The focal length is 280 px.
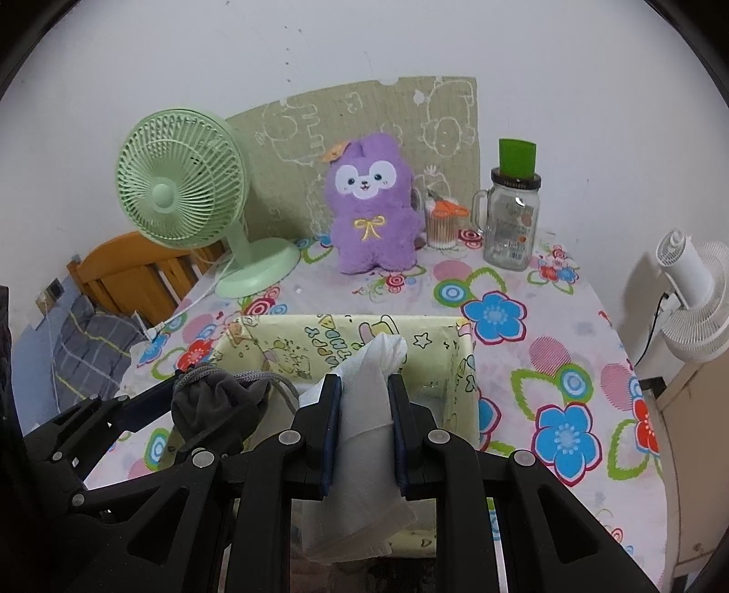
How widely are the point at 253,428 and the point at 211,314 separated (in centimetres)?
34.5

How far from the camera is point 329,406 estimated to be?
0.307ft

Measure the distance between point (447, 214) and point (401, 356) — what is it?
1.024 ft

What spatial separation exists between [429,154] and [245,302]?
0.388m

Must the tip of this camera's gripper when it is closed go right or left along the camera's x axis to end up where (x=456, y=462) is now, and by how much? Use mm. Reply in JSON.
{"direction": "right", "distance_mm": 24}

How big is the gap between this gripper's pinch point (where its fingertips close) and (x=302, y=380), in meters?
0.153

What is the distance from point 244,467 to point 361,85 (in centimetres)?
49.2

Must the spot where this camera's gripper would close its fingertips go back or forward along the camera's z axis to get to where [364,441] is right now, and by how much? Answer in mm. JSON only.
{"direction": "back", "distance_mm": 44}

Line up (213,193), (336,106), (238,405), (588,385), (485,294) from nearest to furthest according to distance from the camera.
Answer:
(238,405) < (588,385) < (213,193) < (485,294) < (336,106)

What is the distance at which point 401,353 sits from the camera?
0.389 feet

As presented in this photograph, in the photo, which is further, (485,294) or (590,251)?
(590,251)

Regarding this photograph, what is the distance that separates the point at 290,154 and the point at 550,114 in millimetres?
469

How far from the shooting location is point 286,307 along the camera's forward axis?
0.394 meters

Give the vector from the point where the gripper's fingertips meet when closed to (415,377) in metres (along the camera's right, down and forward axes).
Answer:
(0.044, 0.019, 0.104)

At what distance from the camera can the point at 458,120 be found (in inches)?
14.02

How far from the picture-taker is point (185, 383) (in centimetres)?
12.8

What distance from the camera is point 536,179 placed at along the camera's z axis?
28.1 cm

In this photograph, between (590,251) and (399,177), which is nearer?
(399,177)

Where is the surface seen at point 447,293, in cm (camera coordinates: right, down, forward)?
(11.2, -2.5, 35.9)

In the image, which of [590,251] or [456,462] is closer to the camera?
[456,462]

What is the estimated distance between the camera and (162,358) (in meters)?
0.353

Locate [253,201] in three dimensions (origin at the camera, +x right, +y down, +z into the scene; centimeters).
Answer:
(-22.4, -22.7, 51.4)

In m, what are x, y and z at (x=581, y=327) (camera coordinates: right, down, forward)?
(0.273, 0.019, 0.271)

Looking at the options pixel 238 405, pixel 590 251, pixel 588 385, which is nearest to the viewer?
pixel 238 405

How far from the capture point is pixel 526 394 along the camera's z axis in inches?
9.10

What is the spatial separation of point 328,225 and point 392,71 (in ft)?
1.045

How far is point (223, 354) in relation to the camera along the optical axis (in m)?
0.210
